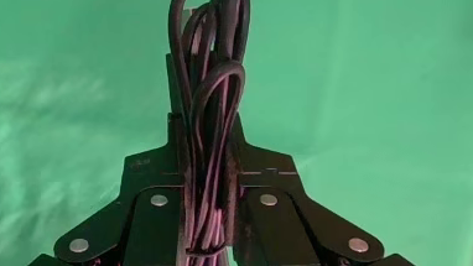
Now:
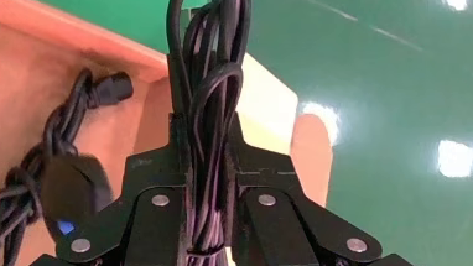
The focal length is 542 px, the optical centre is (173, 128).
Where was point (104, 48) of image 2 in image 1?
out of view
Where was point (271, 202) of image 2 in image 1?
on the gripper
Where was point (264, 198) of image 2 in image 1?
on the gripper
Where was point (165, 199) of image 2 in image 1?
on the gripper
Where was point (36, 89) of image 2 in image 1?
out of view
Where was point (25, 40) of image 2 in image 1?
out of view
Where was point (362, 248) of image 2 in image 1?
on the gripper
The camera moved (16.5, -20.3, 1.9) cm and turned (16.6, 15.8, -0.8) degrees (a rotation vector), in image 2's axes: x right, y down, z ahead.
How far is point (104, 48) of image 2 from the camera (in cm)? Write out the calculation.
In image 1: out of view, so can't triangulate
Depth ≈ 41.4 cm
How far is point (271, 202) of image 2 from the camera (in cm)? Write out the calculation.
In image 1: it moves with the camera, so can't triangulate
Depth ≈ 11.5 cm
